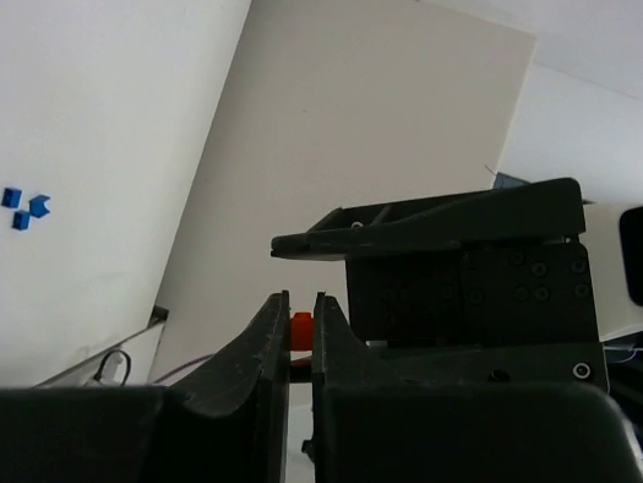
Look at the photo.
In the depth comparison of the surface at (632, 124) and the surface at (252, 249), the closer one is the surface at (252, 249).
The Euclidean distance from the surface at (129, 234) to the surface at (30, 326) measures twenty-one centimetres.
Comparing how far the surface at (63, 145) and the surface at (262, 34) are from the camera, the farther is the surface at (262, 34).
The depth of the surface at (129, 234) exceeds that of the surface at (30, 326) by eighteen centimetres.
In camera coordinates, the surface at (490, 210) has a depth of eighteen centimetres.
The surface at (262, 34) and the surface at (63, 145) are sixty-one centimetres apart.
